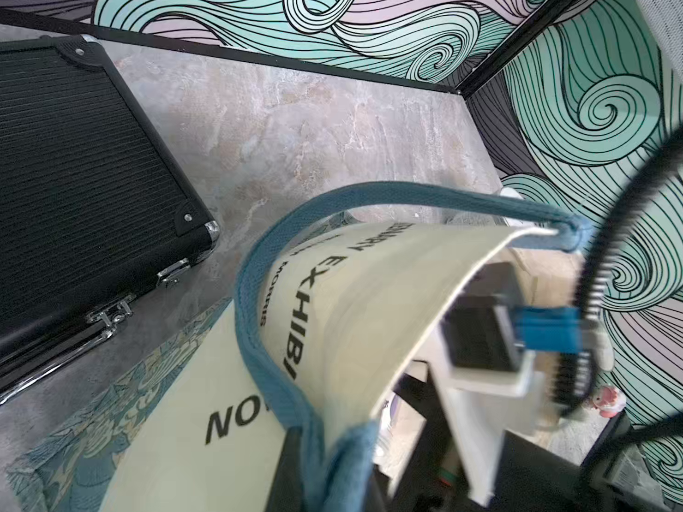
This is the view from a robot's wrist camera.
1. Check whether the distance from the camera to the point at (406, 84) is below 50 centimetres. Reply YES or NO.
NO
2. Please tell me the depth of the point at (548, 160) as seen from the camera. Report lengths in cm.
71.2 centimetres
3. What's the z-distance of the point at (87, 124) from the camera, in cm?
23.7 centimetres
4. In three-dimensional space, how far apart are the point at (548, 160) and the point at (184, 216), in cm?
75.6 centimetres
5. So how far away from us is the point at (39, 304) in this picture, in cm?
18.7 centimetres
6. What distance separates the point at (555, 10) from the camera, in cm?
64.8 centimetres
